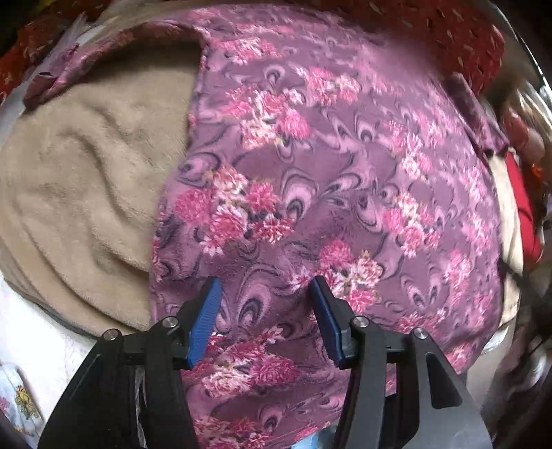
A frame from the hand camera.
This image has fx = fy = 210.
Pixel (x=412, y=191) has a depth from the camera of one hundred thirty-five millimetres.
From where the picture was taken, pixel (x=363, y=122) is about one hundred forty-one millimetres away.
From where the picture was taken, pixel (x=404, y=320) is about one hundred fifteen millimetres away.
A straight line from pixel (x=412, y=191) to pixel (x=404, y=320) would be ninety-six millimetres long.
